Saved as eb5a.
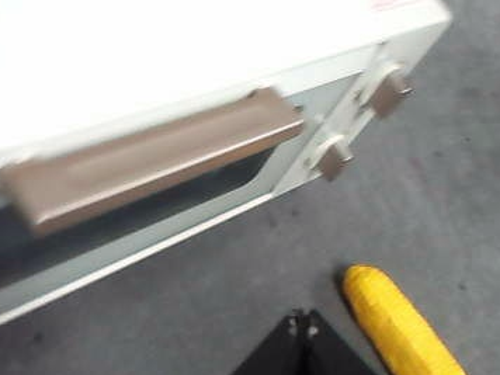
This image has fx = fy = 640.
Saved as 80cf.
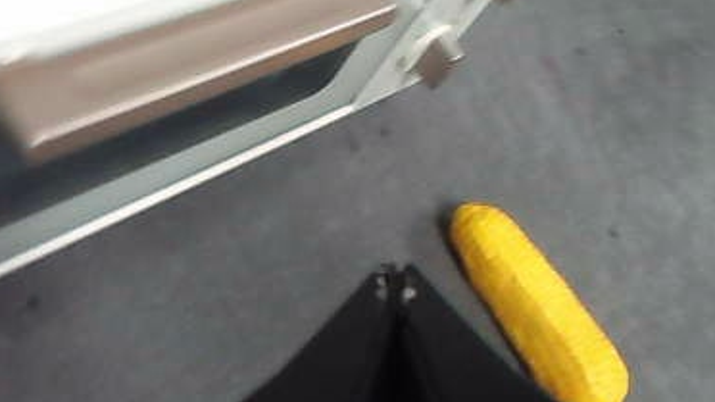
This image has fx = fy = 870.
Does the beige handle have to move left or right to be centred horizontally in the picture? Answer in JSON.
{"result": "right"}
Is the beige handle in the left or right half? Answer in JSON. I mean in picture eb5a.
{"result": "left"}
